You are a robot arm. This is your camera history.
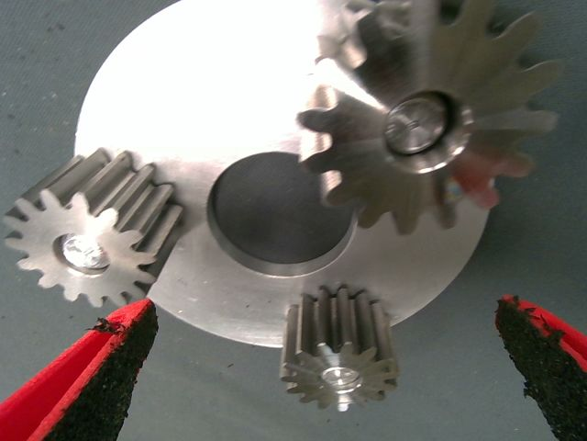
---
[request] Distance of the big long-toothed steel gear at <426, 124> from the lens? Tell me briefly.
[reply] 7.3cm from the camera.
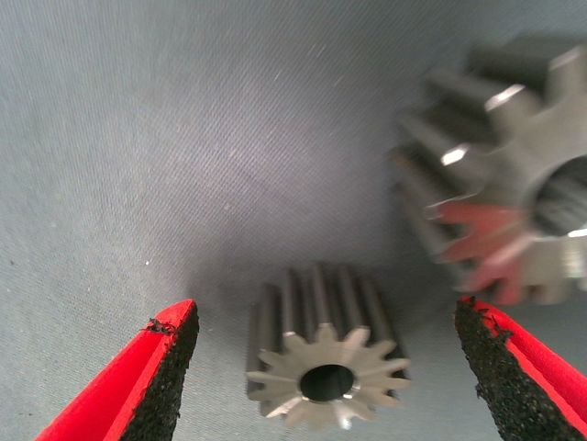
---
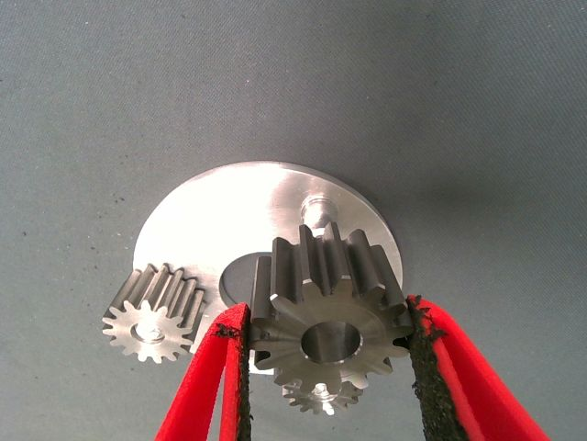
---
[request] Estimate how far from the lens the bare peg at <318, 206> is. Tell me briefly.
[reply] Close to 15.3cm.
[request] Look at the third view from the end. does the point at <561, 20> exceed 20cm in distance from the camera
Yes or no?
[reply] No.
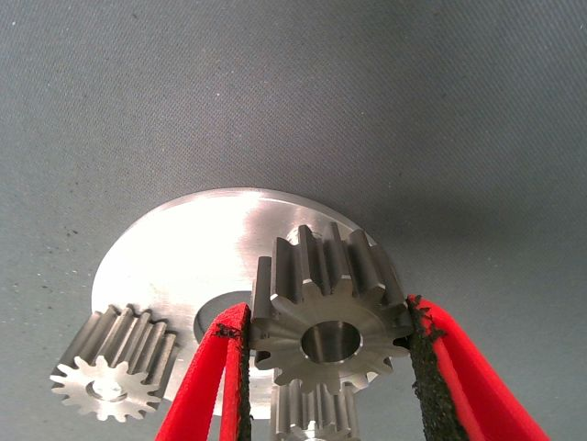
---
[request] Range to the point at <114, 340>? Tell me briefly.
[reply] The depth is 13.4cm.
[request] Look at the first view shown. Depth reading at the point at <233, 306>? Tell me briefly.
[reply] 14.3cm.
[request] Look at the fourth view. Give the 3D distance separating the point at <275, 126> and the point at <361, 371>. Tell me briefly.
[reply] Best guess: 7.9cm.
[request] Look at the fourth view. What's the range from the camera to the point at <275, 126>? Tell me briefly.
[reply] 11.8cm or so.
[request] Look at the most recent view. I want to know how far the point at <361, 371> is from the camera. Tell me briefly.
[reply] 9.5cm from the camera.
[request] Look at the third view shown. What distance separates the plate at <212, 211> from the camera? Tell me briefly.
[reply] Around 15.8cm.
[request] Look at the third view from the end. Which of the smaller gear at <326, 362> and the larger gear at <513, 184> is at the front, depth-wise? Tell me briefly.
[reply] The larger gear, it seems.
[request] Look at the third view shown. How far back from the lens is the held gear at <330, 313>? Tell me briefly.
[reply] The camera is 8.3cm from the held gear at <330, 313>.
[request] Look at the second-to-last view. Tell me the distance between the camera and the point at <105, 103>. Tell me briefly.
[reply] I'd say 13.9cm.
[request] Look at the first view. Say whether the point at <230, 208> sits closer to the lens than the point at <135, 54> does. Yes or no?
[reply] No.
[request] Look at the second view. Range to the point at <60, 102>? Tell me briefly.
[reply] The camera is 7.7cm from the point at <60, 102>.
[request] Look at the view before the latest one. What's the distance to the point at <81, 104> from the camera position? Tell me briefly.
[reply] 13.8cm from the camera.
